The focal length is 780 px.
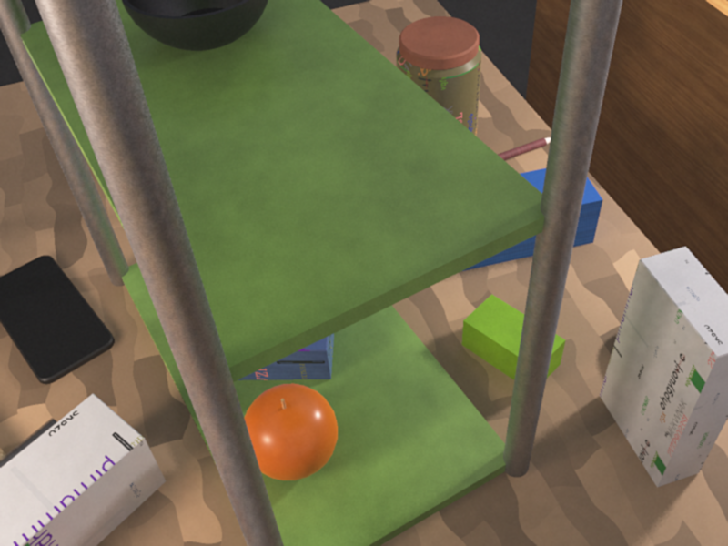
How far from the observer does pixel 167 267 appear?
28.8cm

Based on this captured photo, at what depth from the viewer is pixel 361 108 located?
0.489 meters

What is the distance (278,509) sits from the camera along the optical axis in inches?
23.40

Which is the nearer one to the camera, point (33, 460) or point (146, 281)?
point (146, 281)

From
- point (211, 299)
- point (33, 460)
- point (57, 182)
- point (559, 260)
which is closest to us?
point (211, 299)

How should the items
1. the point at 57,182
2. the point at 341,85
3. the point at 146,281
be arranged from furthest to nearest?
the point at 57,182, the point at 341,85, the point at 146,281

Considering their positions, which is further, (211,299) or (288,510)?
(288,510)

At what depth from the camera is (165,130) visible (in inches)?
19.11

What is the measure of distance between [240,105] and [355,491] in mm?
301

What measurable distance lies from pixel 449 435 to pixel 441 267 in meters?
0.270

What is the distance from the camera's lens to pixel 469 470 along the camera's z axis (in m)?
0.608

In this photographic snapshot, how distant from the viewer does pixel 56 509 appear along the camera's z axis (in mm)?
544

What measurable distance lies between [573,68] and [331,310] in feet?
0.514

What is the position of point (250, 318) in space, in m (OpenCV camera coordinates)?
(-0.055, 0.022, 0.378)

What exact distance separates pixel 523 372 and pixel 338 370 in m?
0.207

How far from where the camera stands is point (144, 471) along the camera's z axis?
59.8 centimetres

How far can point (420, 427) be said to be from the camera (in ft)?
2.086

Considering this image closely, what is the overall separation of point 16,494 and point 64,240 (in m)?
0.340

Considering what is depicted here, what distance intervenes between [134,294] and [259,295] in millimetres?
401

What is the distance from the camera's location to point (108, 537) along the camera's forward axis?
599 millimetres

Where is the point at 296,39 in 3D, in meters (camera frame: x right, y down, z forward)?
(-0.047, -0.163, 0.549)

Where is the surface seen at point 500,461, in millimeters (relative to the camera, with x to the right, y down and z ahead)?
(106, 147, 611)

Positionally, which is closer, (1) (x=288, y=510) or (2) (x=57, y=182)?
(1) (x=288, y=510)
